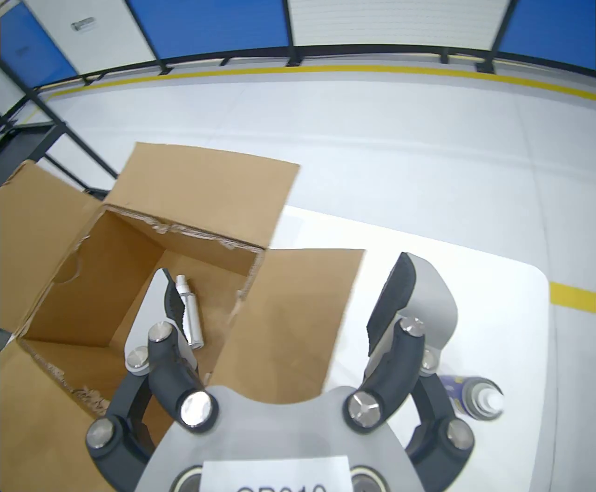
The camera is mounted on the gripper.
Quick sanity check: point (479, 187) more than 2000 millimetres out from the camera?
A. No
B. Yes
A
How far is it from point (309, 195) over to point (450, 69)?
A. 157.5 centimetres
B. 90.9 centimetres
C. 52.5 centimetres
A
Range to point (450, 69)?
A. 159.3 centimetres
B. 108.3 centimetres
A
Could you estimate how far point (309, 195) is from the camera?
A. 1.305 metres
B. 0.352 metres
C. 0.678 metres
A
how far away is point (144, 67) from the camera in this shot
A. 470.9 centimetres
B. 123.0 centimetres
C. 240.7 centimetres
C
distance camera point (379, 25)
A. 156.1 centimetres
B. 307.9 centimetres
A
